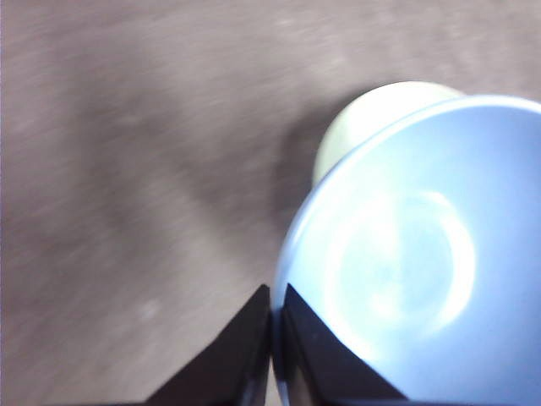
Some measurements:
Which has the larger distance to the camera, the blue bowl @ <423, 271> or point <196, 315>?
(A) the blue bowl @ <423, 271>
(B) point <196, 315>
(B)
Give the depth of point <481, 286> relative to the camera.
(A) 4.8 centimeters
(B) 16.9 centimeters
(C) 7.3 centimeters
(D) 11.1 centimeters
(B)
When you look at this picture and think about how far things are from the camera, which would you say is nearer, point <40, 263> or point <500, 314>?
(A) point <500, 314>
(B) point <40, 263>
(A)
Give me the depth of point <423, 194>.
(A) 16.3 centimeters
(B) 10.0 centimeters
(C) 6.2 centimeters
(A)
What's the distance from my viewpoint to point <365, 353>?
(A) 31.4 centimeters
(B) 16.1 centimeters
(B)
